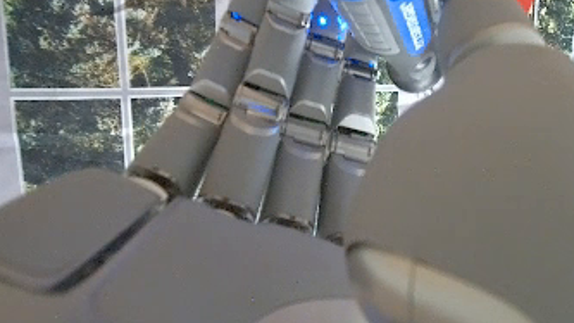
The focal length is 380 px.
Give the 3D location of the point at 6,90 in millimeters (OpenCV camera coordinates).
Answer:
(-320, -79, 496)

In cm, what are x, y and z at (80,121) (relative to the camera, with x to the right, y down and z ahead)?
(-25.4, -4.9, 52.6)

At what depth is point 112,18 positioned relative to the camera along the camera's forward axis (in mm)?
511

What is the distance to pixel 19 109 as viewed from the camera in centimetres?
50.4

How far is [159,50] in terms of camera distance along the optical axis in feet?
1.757

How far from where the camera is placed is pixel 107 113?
534mm

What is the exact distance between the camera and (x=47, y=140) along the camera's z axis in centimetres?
52.1

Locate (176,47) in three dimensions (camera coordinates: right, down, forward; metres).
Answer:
(-0.145, -0.145, 0.540)

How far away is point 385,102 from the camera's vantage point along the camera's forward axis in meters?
0.682

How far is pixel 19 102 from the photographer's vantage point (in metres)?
0.503

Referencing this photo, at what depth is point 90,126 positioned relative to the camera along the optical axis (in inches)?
20.96

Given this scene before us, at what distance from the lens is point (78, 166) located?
0.540 meters
